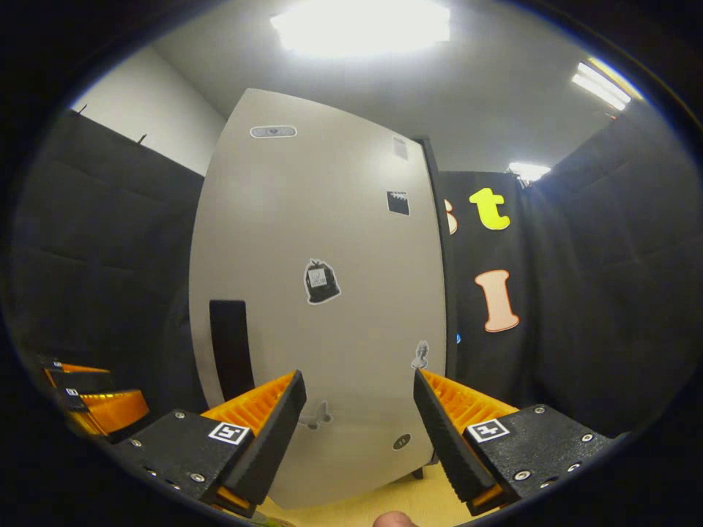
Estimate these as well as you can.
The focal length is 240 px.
Which of the spot at pixel x=428, y=178 and the spot at pixel x=515, y=162 is at the greater distance from the camera?
The spot at pixel x=515, y=162

How far from the camera would you say the spot at pixel x=479, y=248 is?
About 93.6 cm

Identify the one closer to the camera: the spot at pixel x=415, y=126 or the spot at pixel x=433, y=363.
The spot at pixel x=433, y=363

How far away does the spot at pixel x=508, y=400 sit from the point where this was shot?
About 63.7 cm

Checking: how far is the spot at pixel x=433, y=363 from the spot at pixel x=428, y=178?
About 38.0 cm

i need the depth for the spot at pixel x=481, y=345
About 75.2 cm

Now find how far the spot at pixel x=415, y=126 is from the spot at pixel x=481, y=345.
About 181.8 cm

